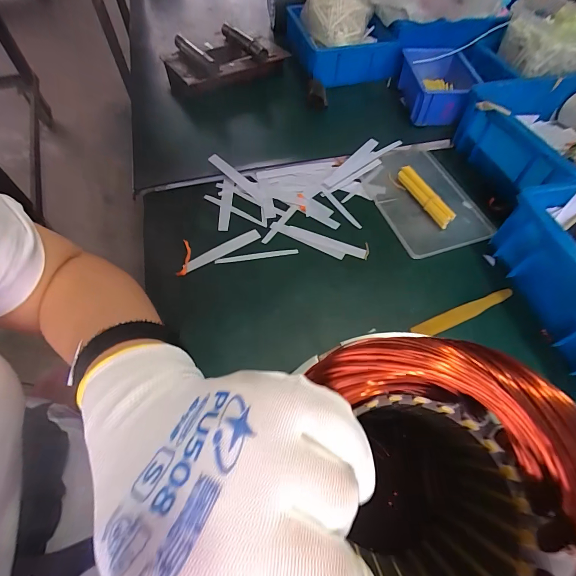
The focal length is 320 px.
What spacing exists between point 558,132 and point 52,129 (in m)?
2.32

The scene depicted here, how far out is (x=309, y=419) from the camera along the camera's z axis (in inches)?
4.43

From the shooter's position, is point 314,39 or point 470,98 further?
point 314,39

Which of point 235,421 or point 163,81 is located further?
point 163,81

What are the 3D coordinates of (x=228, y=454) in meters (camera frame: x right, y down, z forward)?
(-0.019, 0.053, 0.103)

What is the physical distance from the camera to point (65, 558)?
0.26 meters

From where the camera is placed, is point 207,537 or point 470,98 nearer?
point 207,537

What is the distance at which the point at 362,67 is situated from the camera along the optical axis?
1.848 feet

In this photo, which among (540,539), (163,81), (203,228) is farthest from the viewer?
(163,81)

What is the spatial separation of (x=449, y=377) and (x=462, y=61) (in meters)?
0.64

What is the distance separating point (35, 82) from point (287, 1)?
198.0 cm

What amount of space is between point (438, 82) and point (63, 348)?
2.198 feet

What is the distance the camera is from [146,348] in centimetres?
17.7

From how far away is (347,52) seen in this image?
0.53 meters

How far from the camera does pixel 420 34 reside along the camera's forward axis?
524 mm

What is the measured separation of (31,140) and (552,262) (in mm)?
2511

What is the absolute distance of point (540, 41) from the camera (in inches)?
18.02

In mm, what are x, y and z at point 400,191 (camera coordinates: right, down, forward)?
(151, -130, 437)

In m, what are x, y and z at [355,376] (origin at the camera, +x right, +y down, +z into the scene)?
(0.027, 0.035, 0.129)

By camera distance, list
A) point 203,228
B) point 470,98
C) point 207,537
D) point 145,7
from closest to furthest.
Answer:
point 207,537
point 203,228
point 470,98
point 145,7

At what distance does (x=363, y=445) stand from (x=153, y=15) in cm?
141.5

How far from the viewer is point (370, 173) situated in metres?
0.45

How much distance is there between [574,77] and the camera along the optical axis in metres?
0.46
